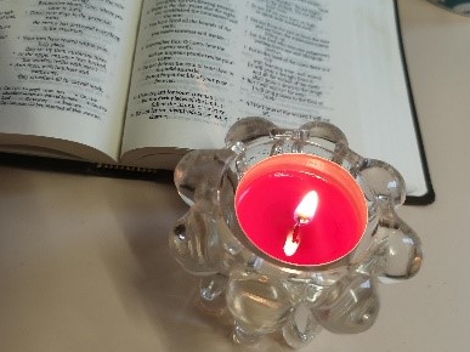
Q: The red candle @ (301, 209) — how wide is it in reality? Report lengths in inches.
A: 1.5 in
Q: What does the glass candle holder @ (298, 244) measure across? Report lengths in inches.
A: 2.8 in
